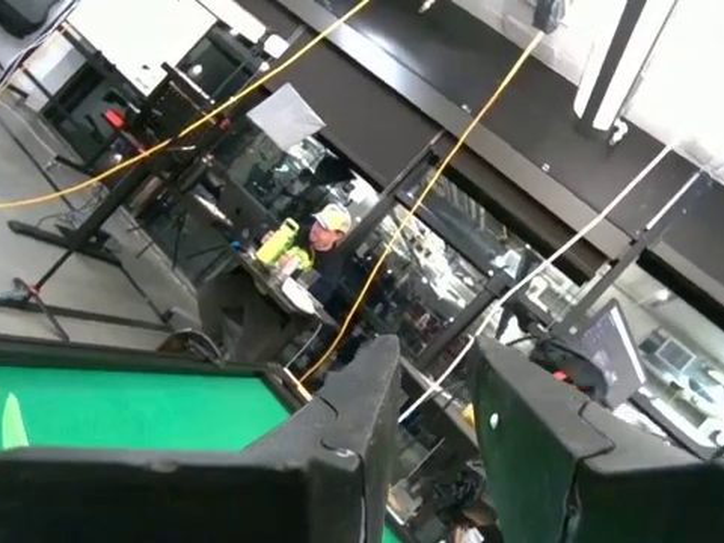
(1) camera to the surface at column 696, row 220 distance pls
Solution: 3.07 m
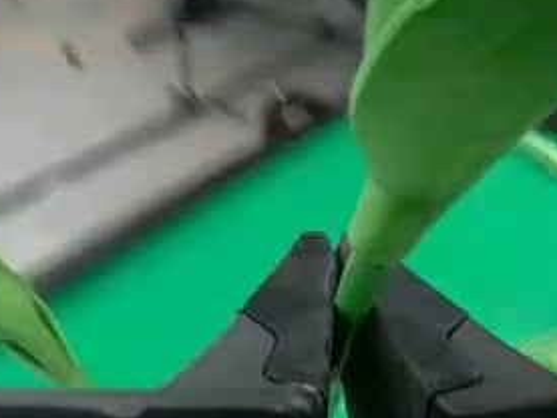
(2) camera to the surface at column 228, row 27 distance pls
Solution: 3.24 m
